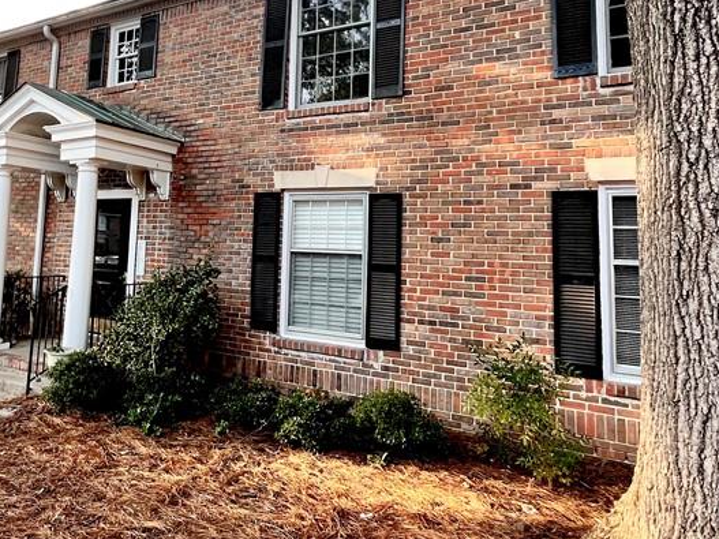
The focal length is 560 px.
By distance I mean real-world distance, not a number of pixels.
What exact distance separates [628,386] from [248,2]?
6.14m

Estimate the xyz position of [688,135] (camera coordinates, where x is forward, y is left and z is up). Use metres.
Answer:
(2.53, -1.26, 0.56)

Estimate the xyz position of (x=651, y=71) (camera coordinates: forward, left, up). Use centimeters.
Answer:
(266, -121, 88)

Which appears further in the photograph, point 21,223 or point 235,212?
point 21,223

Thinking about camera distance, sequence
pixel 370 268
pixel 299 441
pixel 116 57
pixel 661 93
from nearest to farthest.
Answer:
pixel 661 93 < pixel 299 441 < pixel 370 268 < pixel 116 57

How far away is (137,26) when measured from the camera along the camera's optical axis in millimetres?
7873

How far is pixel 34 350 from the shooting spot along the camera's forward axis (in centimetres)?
710

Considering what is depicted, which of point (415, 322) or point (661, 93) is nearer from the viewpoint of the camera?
point (661, 93)

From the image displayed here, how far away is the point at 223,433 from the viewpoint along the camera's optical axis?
574cm

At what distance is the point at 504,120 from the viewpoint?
6075mm

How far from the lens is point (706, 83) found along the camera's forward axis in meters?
2.48

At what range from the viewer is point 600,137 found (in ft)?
19.0

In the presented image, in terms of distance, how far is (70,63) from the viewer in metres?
8.36

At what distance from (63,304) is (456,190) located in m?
6.06

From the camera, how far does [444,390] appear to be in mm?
6294

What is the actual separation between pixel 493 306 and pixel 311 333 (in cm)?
207

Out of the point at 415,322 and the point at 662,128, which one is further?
the point at 415,322

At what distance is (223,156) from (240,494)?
172 inches

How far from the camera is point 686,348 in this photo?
258cm

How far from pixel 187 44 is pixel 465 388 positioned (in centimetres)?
578

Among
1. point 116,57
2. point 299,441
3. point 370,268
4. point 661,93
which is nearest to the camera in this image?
point 661,93

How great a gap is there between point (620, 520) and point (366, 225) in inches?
158

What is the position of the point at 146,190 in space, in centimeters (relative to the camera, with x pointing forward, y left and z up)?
(732, 301, 111)
